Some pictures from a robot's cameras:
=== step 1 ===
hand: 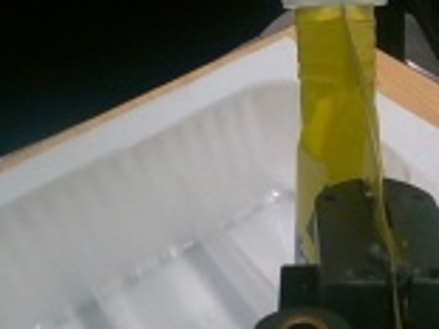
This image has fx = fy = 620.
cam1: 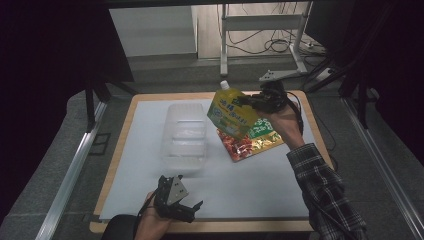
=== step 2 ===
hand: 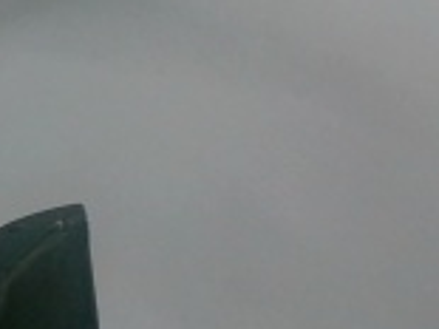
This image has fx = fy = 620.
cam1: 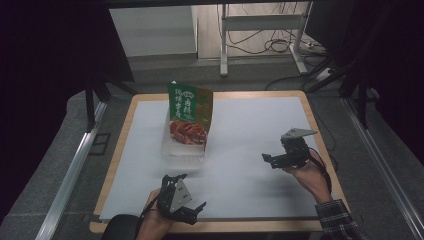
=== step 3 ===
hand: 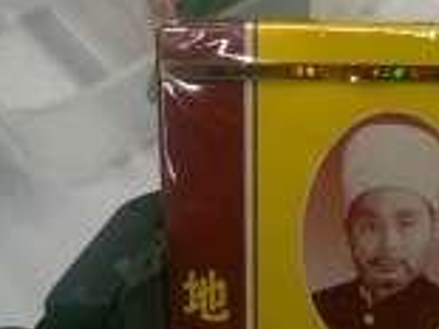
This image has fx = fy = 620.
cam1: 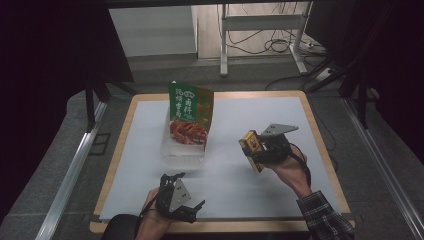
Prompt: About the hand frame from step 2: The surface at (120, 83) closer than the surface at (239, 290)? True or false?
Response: False

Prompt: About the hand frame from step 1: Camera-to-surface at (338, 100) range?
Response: Maybe 11.6cm.

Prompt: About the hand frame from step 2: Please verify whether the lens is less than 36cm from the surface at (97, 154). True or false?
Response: True

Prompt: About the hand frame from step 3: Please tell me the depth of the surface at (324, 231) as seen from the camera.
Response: 7.9cm from the camera.

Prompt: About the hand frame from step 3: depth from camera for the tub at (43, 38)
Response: It's 34.0cm away.

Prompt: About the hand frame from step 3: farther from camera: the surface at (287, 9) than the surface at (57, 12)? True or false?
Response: False

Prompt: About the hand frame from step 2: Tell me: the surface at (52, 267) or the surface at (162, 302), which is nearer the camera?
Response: Should be the surface at (52, 267).

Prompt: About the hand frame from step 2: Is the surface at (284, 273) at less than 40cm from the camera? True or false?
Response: True

